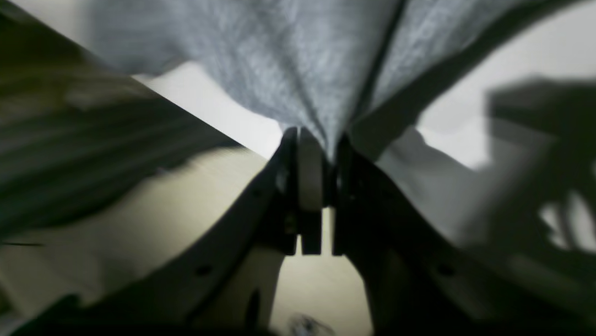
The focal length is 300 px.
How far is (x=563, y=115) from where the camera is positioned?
0.109 metres

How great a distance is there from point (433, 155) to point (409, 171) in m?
0.014

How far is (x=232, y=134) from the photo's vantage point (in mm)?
193

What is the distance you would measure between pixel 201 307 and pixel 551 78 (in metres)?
0.138

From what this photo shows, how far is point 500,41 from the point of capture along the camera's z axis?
0.346ft

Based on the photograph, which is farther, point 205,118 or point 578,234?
point 205,118

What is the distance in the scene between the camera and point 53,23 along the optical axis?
0.235 m

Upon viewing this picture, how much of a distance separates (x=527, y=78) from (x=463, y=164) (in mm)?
43

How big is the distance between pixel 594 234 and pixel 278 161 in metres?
0.137

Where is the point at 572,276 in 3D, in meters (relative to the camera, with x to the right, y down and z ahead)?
(0.126, 0.050, 0.129)

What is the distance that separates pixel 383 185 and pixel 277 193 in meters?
0.031

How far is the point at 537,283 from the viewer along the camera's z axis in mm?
137

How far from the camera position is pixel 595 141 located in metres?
0.107

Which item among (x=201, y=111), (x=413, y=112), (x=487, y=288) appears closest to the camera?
(x=487, y=288)

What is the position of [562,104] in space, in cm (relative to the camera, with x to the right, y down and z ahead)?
(10.2, -2.5, 10.8)

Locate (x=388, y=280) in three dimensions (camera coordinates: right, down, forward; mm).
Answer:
(21, 26, 70)

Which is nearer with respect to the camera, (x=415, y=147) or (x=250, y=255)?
(x=250, y=255)

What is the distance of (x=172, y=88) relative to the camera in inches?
7.32

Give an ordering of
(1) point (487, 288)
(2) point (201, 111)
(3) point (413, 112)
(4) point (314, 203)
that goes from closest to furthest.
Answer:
(1) point (487, 288), (4) point (314, 203), (3) point (413, 112), (2) point (201, 111)

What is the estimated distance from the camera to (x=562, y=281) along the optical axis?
0.132 metres

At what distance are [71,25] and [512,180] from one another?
29.5 cm

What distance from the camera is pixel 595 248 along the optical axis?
0.121 m

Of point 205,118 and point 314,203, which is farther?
point 205,118
